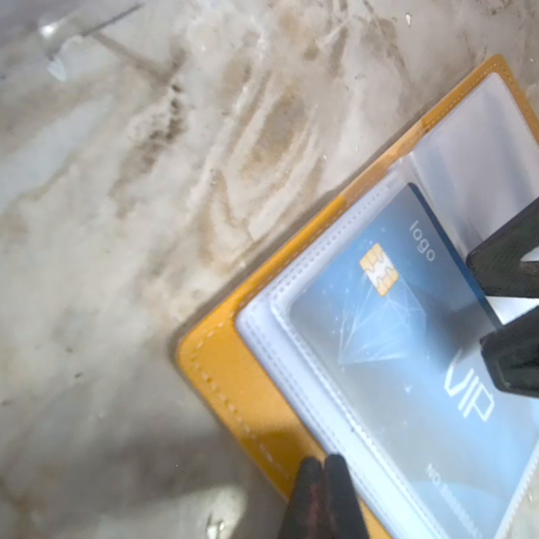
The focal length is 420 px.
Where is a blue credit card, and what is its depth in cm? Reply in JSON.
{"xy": [393, 316], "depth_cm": 11.1}
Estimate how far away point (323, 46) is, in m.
0.126
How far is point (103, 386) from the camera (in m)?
0.083
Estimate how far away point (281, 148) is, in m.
0.113
